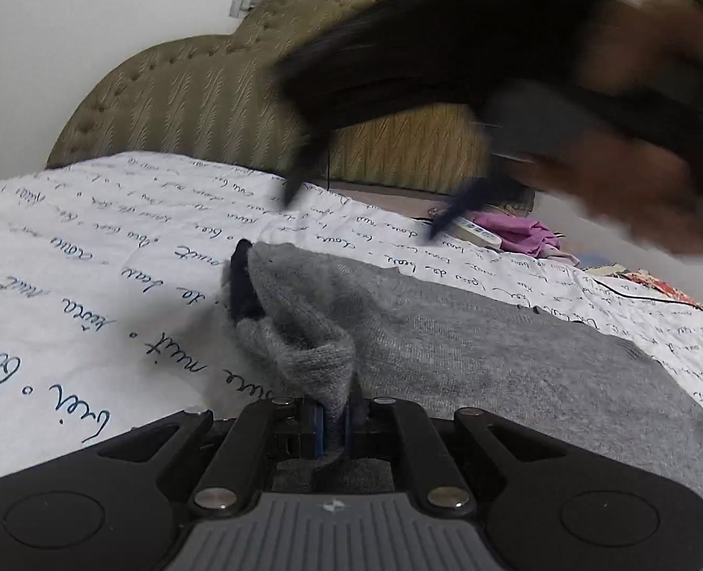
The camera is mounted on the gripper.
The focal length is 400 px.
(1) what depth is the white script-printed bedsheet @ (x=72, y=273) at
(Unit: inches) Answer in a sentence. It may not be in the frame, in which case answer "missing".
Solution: Along the camera's viewing axis, the white script-printed bedsheet @ (x=72, y=273) is 8.9 inches out.
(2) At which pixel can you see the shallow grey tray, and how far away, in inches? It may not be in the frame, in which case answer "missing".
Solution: missing
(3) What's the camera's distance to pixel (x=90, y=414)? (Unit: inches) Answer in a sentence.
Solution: From where the picture was taken, pixel (x=90, y=414) is about 5.3 inches away.
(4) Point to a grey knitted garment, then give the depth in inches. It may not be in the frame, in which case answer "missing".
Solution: (x=470, y=358), 9.9 inches
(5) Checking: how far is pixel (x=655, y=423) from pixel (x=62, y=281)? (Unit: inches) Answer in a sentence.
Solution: Pixel (x=655, y=423) and pixel (x=62, y=281) sit about 17.7 inches from each other.
